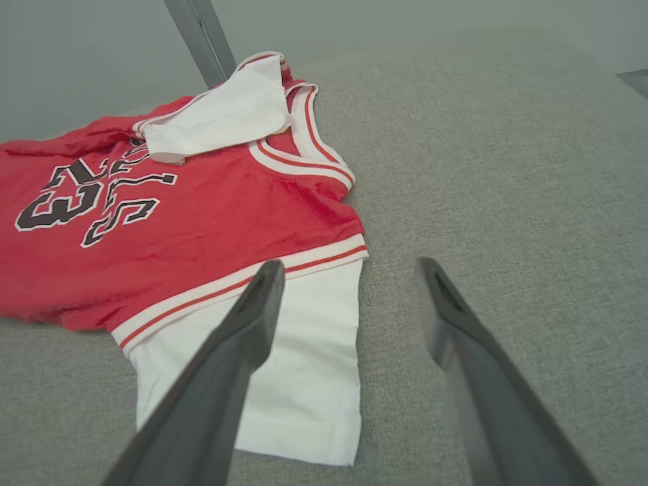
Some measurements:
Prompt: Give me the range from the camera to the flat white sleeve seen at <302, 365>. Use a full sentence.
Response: Seen from the camera, the flat white sleeve seen at <302, 365> lies at a depth of 18 centimeters.

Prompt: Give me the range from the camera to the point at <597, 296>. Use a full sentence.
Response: Seen from the camera, the point at <597, 296> lies at a depth of 18 centimeters.

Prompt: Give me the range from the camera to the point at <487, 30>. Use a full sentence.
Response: Seen from the camera, the point at <487, 30> lies at a depth of 36 centimeters.

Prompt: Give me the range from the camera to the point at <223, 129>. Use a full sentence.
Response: Seen from the camera, the point at <223, 129> lies at a depth of 29 centimeters.

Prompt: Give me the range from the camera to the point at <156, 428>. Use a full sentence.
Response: Seen from the camera, the point at <156, 428> lies at a depth of 6 centimeters.

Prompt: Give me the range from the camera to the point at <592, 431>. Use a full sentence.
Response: Seen from the camera, the point at <592, 431> lies at a depth of 15 centimeters.

